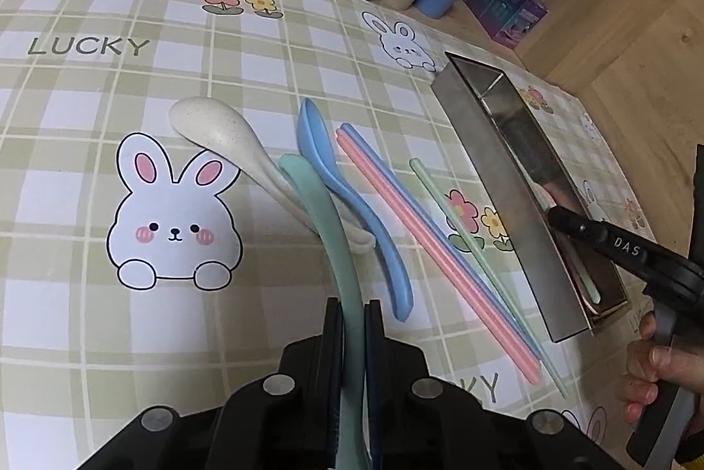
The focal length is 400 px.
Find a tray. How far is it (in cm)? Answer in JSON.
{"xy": [508, 218], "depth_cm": 31.0}
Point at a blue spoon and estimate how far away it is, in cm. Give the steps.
Pixel: (354, 199)
Opposite edges: (298, 112), (411, 310)
Size in the image = √((411 − 298)² + (310 − 112)²) = 228 px
Physical size ≈ 14.4 cm
Distance from the camera = focal length × physical size / size in the image = 400 × 14.4 / 228 = 25.3 cm
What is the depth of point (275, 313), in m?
0.191
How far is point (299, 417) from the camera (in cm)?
7.3
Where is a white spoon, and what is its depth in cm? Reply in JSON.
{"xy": [226, 141], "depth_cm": 21.2}
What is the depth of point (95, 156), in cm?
18.4
